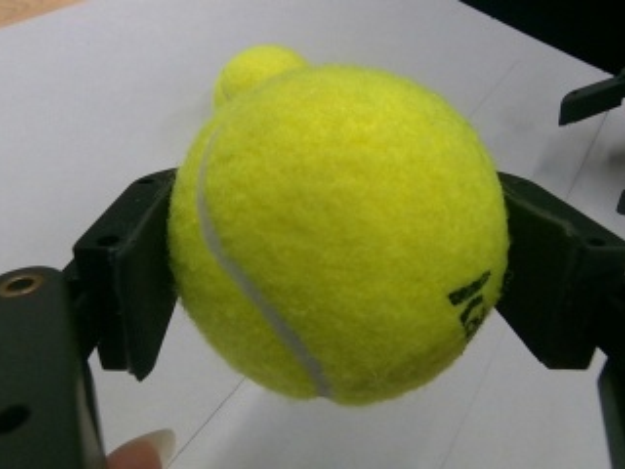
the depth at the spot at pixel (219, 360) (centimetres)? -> 19.4 centimetres
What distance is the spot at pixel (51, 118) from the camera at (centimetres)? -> 26.0 centimetres
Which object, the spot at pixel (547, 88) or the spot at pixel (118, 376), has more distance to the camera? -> the spot at pixel (547, 88)
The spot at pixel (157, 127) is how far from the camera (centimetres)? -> 27.3 centimetres
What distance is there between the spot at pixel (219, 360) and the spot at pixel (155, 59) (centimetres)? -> 23.5 centimetres
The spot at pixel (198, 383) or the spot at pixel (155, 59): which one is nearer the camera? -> the spot at pixel (198, 383)
